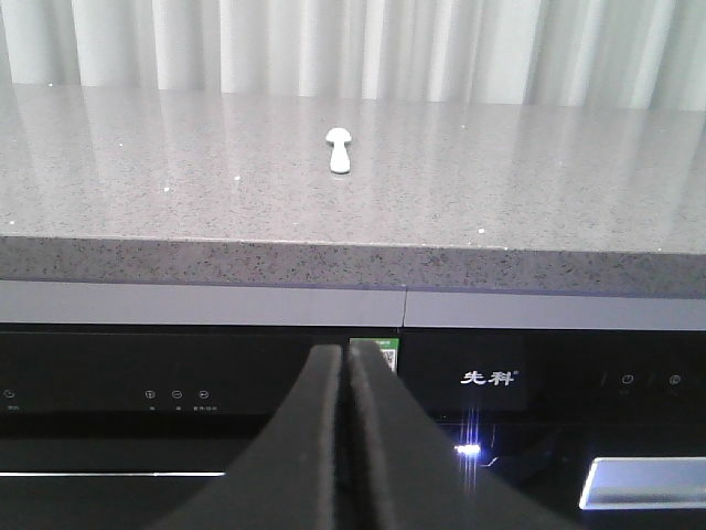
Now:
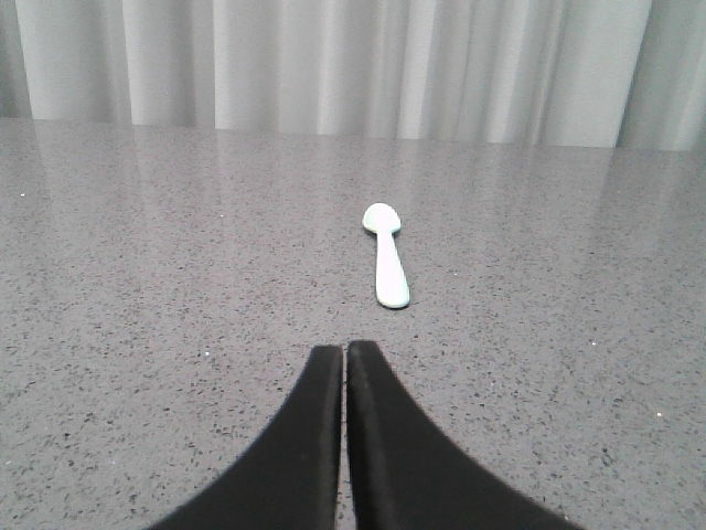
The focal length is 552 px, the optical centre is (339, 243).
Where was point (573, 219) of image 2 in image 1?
[469, 140]
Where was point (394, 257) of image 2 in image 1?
[344, 153]
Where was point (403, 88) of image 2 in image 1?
[364, 61]
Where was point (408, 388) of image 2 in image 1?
[342, 198]
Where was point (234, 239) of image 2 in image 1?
[242, 146]
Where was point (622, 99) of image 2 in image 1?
[528, 68]
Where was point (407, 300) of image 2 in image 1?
[348, 169]
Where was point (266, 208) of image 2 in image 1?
[262, 134]
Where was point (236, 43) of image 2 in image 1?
[237, 27]
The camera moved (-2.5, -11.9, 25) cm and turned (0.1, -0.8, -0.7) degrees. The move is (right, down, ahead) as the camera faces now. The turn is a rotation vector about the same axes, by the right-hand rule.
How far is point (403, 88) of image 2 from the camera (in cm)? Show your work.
Match in image 1: (364, 61)
Lens distortion: small
Without the rotation = (364, 61) rotated by (-0.1, 0.8, 0.7) degrees = (374, 62)
Disparity in x = 374 − 403 = -29 px
Pixels from centre = 374 − 339 = 35 px
Depth = (focal length × move right − pixels from centre × move ahead) ÷ disparity = (552 × (-2.5) − 35 × 25) ÷ (-29) = (-1380 − 875) ÷ (-29) = -2255 ÷ (-29) = 77.8 cm
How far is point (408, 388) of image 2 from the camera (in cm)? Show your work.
Match in image 1: (342, 198)
Lens distortion: small
Without the rotation = (342, 198) rotated by (-0.1, 0.8, 0.7) degrees = (350, 199)
Disparity in y = 199 − 388 = -189 px
Pixels from centre = 199 − 243 = -44 px
Depth = (focal length × move down − pixels from centre × move ahead) ÷ disparity = (552 × (-11.9) − (-44) × 25) ÷ (-189) = (-6568.8 − (-1100)) ÷ (-189) = -5468.8 ÷ (-189) = 28.9 cm
